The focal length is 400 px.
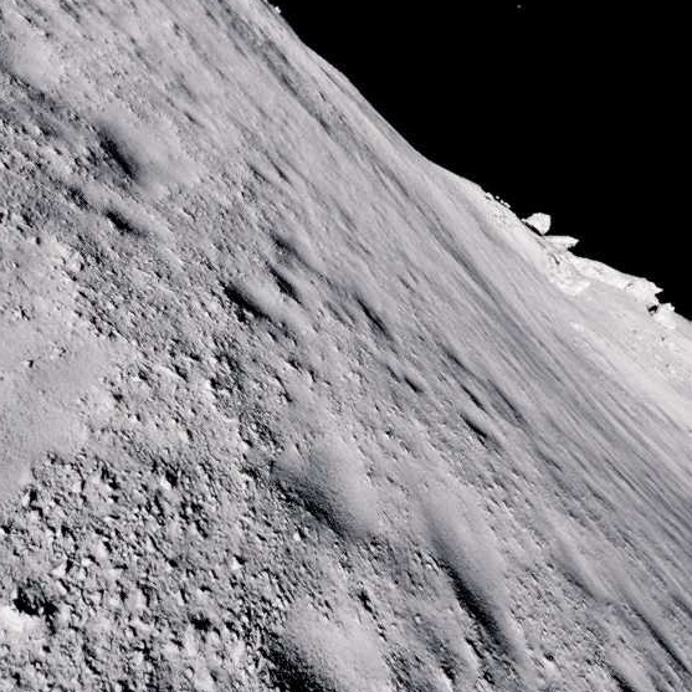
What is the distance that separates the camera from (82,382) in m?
2.37

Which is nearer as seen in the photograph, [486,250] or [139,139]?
[139,139]

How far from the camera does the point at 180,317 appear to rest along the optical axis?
3365mm

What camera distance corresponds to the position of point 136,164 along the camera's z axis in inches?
181

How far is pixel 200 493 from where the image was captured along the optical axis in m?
2.42

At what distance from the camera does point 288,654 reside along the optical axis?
2167 millimetres

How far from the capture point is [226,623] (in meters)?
2.06

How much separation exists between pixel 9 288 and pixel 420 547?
3.65m

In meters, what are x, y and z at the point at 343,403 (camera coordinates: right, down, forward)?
(-0.03, 0.60, 4.19)

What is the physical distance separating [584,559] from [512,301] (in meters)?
20.0

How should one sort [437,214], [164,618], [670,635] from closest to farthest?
[164,618], [670,635], [437,214]

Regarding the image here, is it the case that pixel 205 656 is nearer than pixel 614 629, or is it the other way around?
pixel 205 656

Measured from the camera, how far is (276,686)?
202 centimetres

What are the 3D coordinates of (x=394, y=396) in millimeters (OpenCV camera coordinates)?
(609, 645, 5127)

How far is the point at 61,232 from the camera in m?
3.06

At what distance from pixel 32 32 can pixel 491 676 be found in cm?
845

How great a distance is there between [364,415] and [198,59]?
964 centimetres

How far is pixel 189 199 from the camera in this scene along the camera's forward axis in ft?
16.2

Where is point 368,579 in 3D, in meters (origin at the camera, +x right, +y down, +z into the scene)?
(0.15, 1.67, 2.88)

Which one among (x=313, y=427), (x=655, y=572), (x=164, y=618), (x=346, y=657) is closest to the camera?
(x=164, y=618)

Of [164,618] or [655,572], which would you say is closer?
[164,618]

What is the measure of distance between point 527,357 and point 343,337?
11518mm

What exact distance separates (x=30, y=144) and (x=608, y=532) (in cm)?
978
